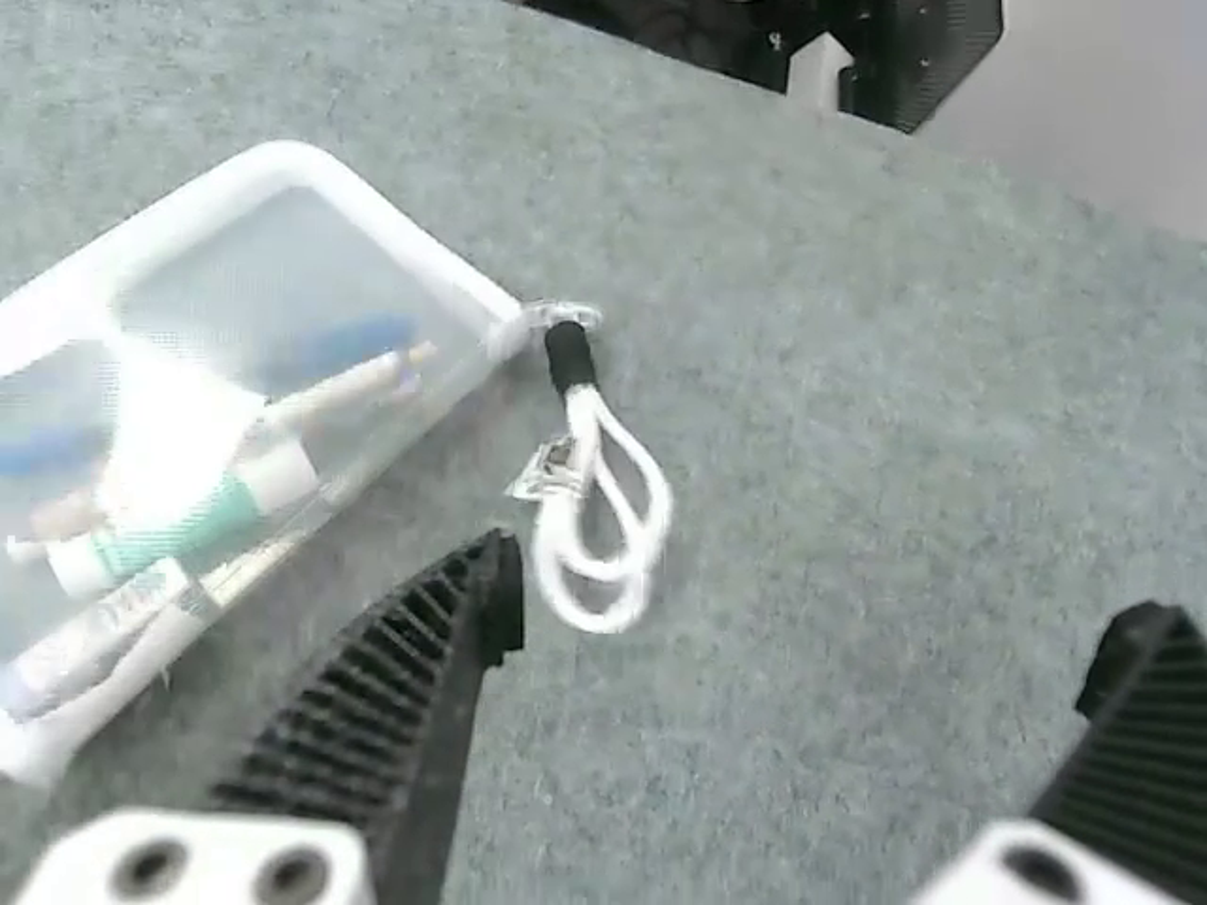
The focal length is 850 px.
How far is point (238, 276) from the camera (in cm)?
33.5
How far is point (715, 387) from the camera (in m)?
0.360
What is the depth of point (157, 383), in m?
0.313
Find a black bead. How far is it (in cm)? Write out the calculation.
Location: (568, 351)
Edge pixels: (560, 323), (576, 386)
Span in pixels = √((576 - 560)² + (386 - 323)²) = 65 px
Real span ≈ 2.8 cm
Distance = focal length × real span / span in pixels = 850 × 2.8 / 65 = 36.6 cm
